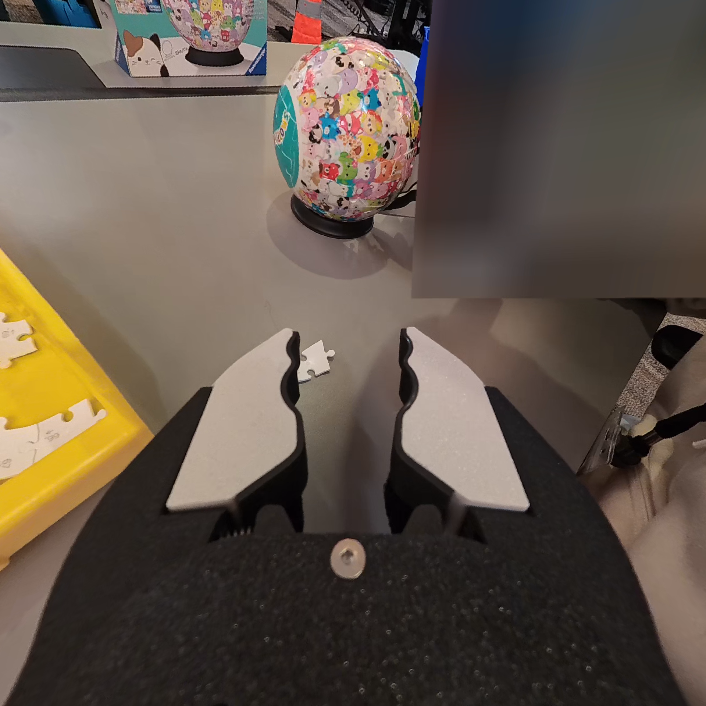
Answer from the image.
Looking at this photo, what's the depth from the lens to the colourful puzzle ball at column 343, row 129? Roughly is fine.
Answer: 21 centimetres
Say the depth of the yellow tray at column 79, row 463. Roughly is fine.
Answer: 12 centimetres
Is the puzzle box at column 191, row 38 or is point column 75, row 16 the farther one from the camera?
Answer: point column 75, row 16
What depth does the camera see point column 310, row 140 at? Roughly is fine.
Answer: 22 centimetres
